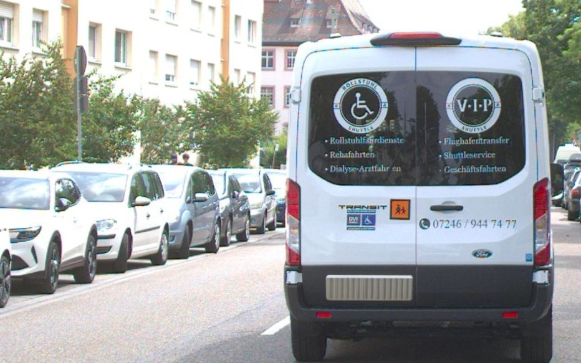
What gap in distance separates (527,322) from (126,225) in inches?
695

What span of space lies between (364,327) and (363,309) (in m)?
0.13

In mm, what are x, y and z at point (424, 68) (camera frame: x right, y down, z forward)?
(943, -791, 15036)

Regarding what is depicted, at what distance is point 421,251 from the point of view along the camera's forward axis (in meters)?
14.9

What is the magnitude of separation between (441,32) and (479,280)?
175 centimetres

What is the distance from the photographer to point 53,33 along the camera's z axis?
6619cm

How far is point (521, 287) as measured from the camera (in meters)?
14.9

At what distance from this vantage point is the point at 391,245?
15.0 m

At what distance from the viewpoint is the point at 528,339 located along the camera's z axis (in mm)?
16026

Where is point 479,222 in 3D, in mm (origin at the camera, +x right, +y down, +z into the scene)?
(1316, 286, 14843)

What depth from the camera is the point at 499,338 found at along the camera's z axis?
15.9 metres

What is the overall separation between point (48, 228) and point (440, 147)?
12702 mm

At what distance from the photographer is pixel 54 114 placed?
54.8 meters

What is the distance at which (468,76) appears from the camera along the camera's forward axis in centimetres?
1495

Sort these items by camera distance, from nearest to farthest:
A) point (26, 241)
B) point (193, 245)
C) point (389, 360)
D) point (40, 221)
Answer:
point (389, 360)
point (26, 241)
point (40, 221)
point (193, 245)

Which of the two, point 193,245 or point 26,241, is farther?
point 193,245

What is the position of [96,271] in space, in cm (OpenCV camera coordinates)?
(-266, 123, 2957)

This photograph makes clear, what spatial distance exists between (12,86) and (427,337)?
136 feet

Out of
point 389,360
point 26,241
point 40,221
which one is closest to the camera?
point 389,360

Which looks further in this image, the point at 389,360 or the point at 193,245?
the point at 193,245

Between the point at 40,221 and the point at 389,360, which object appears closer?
the point at 389,360

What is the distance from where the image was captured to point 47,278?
26.8 meters

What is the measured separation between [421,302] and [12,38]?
158 feet
